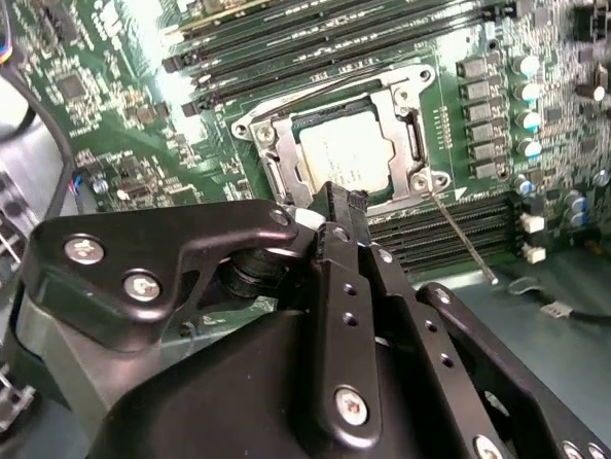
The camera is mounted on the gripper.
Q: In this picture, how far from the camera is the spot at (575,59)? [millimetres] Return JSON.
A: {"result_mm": 187}
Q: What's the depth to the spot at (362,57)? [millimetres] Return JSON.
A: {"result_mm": 189}
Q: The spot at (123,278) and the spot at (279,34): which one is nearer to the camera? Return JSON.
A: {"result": "spot at (123,278)"}
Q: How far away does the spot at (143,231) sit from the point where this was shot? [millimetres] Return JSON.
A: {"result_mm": 82}
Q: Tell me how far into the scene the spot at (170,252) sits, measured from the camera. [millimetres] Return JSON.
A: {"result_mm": 80}
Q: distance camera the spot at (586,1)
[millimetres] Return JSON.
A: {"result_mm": 176}
